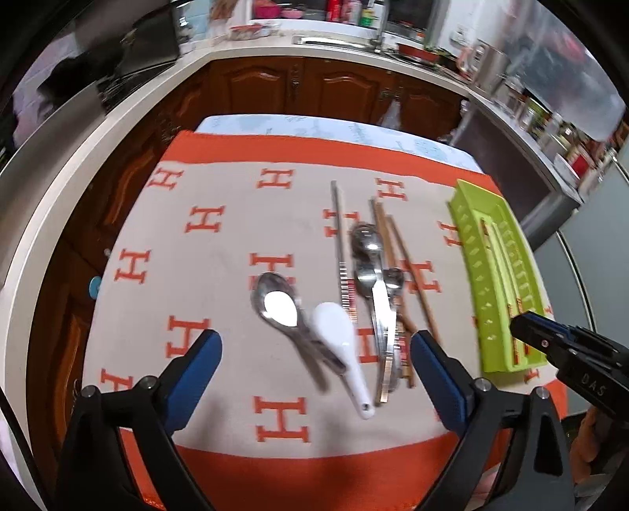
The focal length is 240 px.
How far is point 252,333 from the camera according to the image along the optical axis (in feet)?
0.726

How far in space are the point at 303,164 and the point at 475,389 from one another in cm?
36.3

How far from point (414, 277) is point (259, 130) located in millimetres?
387

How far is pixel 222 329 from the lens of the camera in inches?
8.62

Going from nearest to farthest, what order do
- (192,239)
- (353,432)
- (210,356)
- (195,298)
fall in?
(210,356) < (353,432) < (195,298) < (192,239)

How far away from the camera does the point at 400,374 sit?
21.5 centimetres

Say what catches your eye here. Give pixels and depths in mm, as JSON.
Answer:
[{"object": "spoons", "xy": [275, 303], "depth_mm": 232}]

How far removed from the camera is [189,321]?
217mm

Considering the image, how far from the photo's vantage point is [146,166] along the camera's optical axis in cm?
41.8

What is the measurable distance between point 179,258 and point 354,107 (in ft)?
3.114

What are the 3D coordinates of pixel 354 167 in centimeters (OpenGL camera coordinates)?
(6.7, 16.1, -36.8)

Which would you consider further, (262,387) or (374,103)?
(374,103)

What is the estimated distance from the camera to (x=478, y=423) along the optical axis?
4.8cm

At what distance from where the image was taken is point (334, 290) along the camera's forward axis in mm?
255

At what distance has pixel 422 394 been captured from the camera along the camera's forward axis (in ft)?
0.672

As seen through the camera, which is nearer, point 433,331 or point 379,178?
point 433,331

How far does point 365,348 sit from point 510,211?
1.182 feet

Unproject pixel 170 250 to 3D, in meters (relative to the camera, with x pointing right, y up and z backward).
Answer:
(-0.171, 0.018, -0.253)
